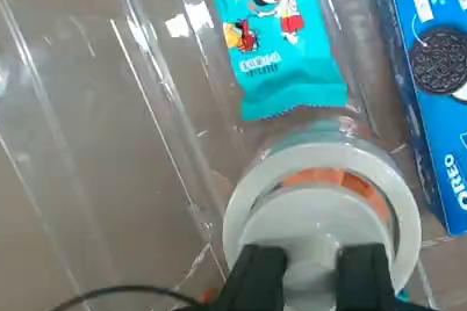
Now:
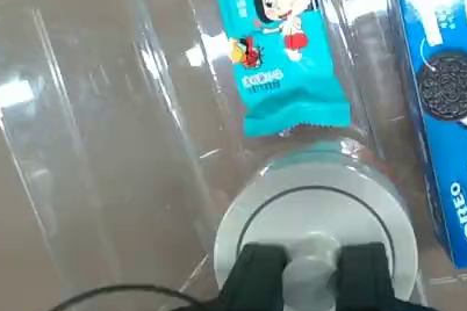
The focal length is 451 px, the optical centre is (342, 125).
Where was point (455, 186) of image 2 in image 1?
[449, 157]
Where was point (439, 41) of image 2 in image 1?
[430, 16]
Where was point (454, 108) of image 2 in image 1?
[446, 82]
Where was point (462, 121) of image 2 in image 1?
[454, 94]
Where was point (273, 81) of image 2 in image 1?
[271, 65]
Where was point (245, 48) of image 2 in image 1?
[241, 32]
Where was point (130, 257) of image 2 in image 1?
[125, 243]
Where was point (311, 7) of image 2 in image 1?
out of view
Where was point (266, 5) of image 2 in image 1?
out of view
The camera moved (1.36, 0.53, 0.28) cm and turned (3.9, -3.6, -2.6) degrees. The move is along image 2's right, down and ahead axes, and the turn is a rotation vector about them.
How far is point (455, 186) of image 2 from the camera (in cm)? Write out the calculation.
In image 1: (449, 157)
Lens distortion: small
Without the rotation = (449, 157) rotated by (-3.9, 3.6, 2.6) degrees = (478, 194)
Parallax in x = 478 - 455 = 23 px
Pixels from centre = 478 - 342 = 136 px
Depth = (focal length * move right - pixels from centre * move ahead) / parallax = (451 * 1.36 - 136 * 0.28) / 23 = (613.36 - 38.08) / 23 = 575.28 / 23 = 25.0 cm
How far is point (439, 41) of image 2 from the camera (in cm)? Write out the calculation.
In image 1: (430, 16)
Lens distortion: small
Without the rotation = (430, 16) rotated by (-3.9, 3.6, 2.6) degrees = (463, 51)
Parallax in x = 463 - 439 = 24 px
Pixels from centre = 463 - 342 = 121 px
Depth = (focal length * move right - pixels from centre * move ahead) / parallax = (451 * 1.36 - 121 * 0.28) / 24 = (613.36 - 33.88) / 24 = 579.48 / 24 = 24.1 cm
